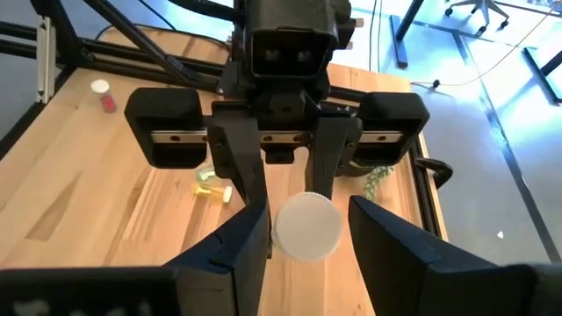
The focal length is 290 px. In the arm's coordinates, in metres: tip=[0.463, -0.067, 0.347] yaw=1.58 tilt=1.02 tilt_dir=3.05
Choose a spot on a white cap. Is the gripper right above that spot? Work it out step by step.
White cap: pixel (309, 222)
Where the gripper would land: (313, 208)
Error right in the picture ≈ -0.001 m
Error up in the picture ≈ -0.004 m
Picture right, in the arm's axes = (cos(yaw), sin(yaw)) = (cos(1.58), sin(1.58)) = (-0.009, 1.000)
Picture up, in the arm's axes = (-sin(yaw), cos(yaw)) = (-1.000, -0.009)
Move = error right · picture right + error up · picture up = -0.001 · (-0.009, 1.000) + (-0.004) · (-1.000, -0.009) = (0.004, -0.001) m
New position = tip + move = (0.463, -0.067) + (0.004, -0.001) = (0.467, -0.068) m
Distance to move = √(0.004² + (-0.001)²) = 0.004 m
Lined up (within 0.02 m)? 0.004 < 0.02, so yes
